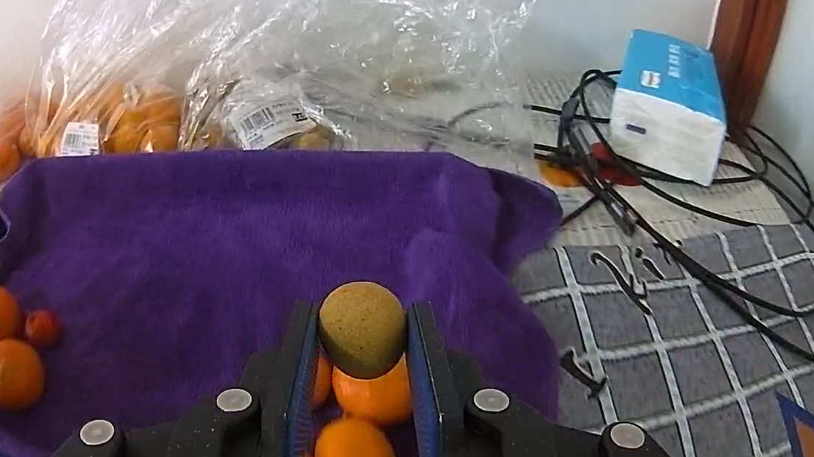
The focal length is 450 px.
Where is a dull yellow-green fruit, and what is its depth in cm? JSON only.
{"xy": [363, 317], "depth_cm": 10.9}
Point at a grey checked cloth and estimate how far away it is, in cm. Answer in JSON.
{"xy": [689, 373], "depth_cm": 17.1}
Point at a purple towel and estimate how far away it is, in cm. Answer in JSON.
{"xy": [171, 264], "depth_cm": 25.3}
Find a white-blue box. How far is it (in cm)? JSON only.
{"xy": [669, 122], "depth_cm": 25.6}
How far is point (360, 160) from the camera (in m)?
0.26
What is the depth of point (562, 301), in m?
0.21
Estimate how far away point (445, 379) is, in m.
0.08
